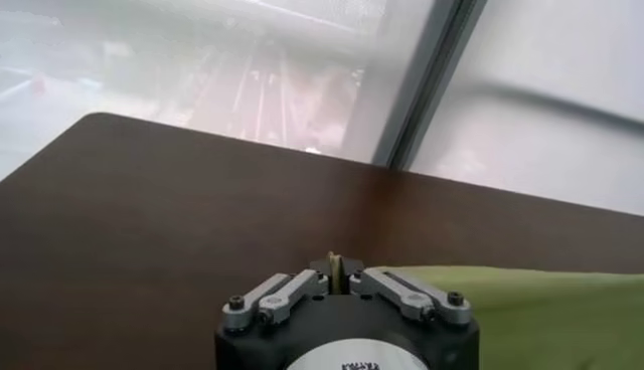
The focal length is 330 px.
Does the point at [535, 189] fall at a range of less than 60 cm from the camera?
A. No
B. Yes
A. No
